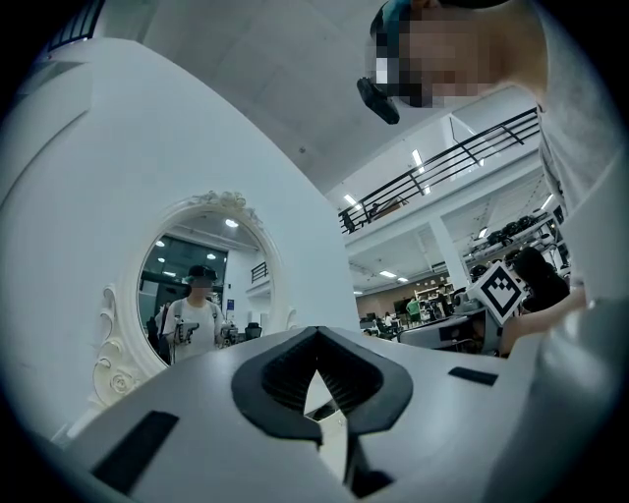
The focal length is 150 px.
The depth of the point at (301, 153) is 3.88 m.
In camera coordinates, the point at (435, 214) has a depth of 2.20 m.
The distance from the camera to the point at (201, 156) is 0.51 m.
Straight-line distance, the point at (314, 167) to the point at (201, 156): 4.37 m.
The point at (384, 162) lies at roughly 3.82 m from the camera.
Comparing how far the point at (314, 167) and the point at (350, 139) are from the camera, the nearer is the point at (350, 139).
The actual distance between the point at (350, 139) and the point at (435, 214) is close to 3.02 m.
